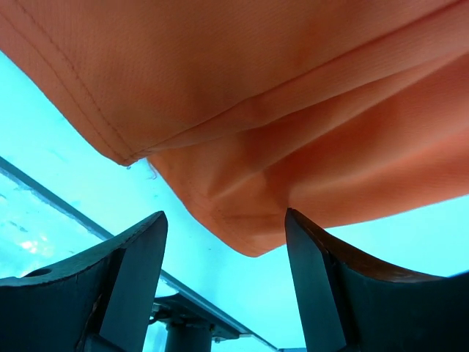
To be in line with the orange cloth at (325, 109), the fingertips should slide 0.042 meters to the right.
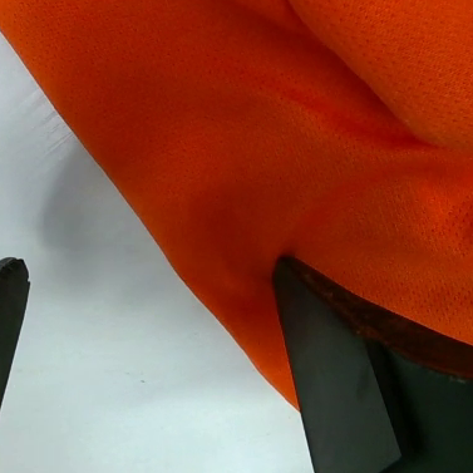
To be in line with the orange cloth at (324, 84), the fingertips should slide 0.043 meters to the right.
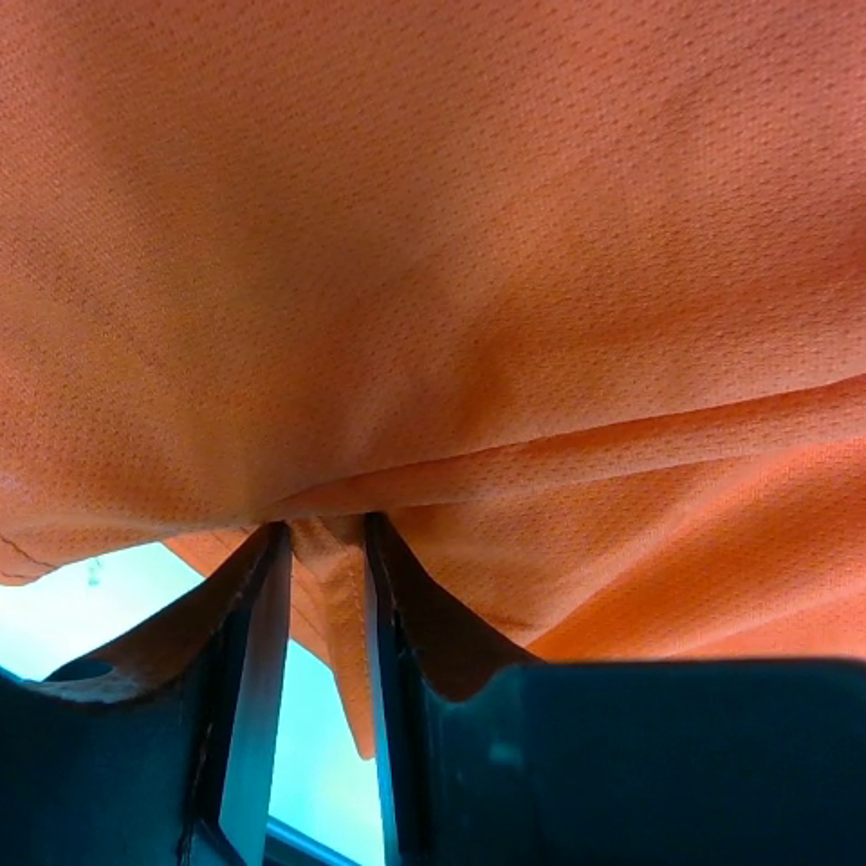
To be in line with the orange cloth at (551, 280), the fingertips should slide 0.031 meters to the right.
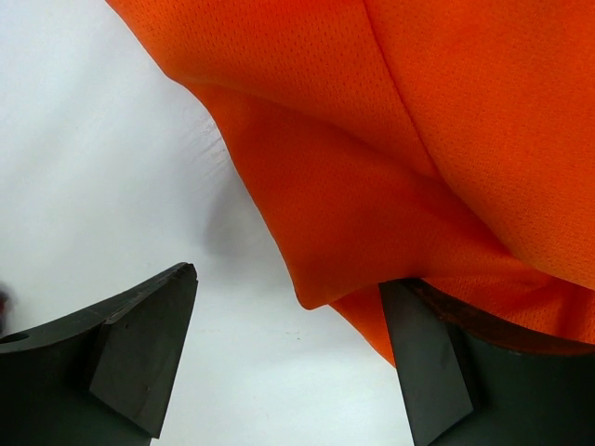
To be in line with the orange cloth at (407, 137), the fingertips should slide 0.038 meters to the right.
